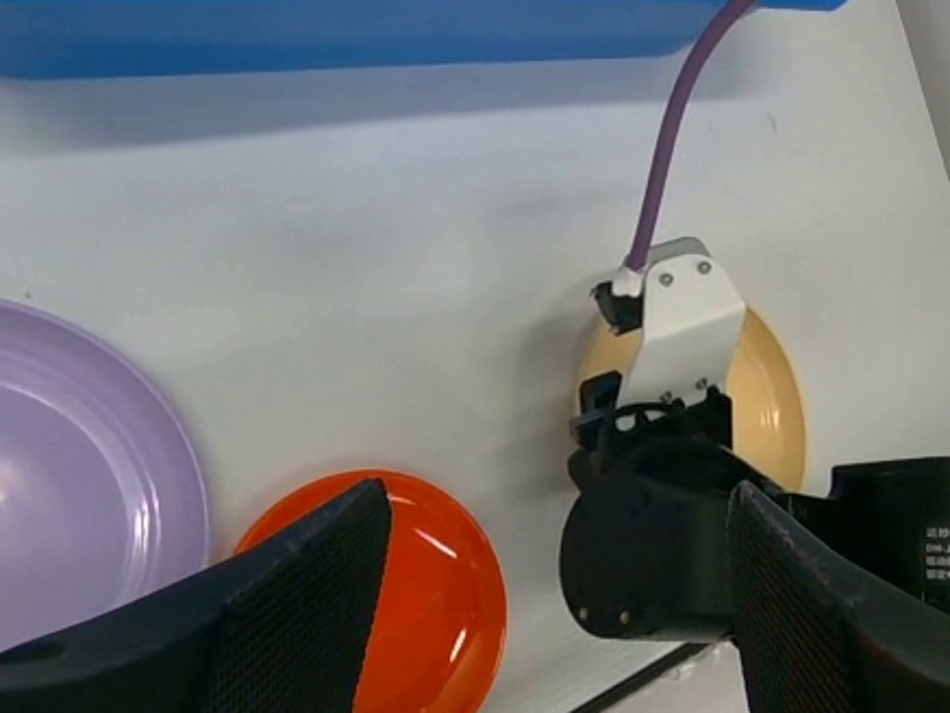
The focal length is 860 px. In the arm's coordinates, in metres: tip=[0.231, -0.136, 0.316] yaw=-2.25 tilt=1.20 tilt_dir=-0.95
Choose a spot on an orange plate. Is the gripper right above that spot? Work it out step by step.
Orange plate: pixel (440, 618)
Where the gripper would land: (199, 556)
Offset right in the image ≈ 0.121 m
Offset up in the image ≈ -0.027 m
Image right, in the arm's axes = (cos(yaw), sin(yaw)) = (cos(-2.25), sin(-2.25)) = (-0.628, -0.778)
Image up, in the arm's axes = (-sin(yaw), cos(yaw)) = (0.778, -0.628)
Move = offset right * image right + offset up * image up = 0.121 * (-0.628, -0.778) + (-0.027) * (0.778, -0.628) = (-0.097, -0.077) m
Target = tip + move = (0.231, -0.136) + (-0.097, -0.077) = (0.134, -0.213) m
Length of the move = sqrt((-0.097)^2 + (-0.077)^2) = 0.124 m
Lined up (within 0.02 m)? 0.124 >= 0.02, so no
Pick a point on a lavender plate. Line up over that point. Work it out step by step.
Lavender plate: pixel (48, 492)
Where the gripper would land: (199, 556)
Offset right in the image ≈ -0.064 m
Offset up in the image ≈ 0.025 m
Image right, in the arm's axes = (cos(yaw), sin(yaw)) = (cos(-2.25), sin(-2.25)) = (-0.628, -0.778)
Image up, in the arm's axes = (-sin(yaw), cos(yaw)) = (0.778, -0.628)
Move = offset right * image right + offset up * image up = -0.064 * (-0.628, -0.778) + 0.025 * (0.778, -0.628) = (0.060, 0.034) m
Target = tip + move = (0.231, -0.136) + (0.060, 0.034) = (0.291, -0.102) m
Length of the move = sqrt(0.060^2 + 0.034^2) = 0.069 m
Lined up before moving (within 0.02 m)? 0.069 >= 0.02, so no
